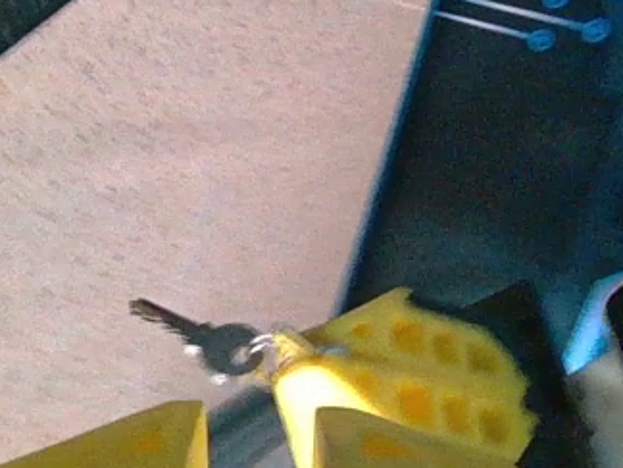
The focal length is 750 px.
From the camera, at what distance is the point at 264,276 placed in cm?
55.5

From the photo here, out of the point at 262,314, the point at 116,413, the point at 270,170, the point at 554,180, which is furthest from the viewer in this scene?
the point at 554,180

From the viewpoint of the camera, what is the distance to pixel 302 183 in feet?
1.803

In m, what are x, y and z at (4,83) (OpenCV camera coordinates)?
(-0.118, -0.058, 0.276)

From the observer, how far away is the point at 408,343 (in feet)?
0.663

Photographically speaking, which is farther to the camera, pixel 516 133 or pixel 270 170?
pixel 516 133

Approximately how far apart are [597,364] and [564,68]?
457 mm

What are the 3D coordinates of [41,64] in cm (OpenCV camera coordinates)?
(-10.8, -6.8, 28.7)

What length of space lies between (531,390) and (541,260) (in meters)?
0.480

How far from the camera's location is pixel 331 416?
3.47 inches

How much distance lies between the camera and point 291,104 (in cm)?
48.7

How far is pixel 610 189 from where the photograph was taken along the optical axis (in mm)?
640

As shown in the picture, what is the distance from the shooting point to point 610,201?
0.641 meters

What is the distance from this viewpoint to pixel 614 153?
635 mm

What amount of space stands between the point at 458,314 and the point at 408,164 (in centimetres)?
50.5

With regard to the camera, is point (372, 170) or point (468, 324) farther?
point (372, 170)

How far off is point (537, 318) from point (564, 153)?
44.8 cm
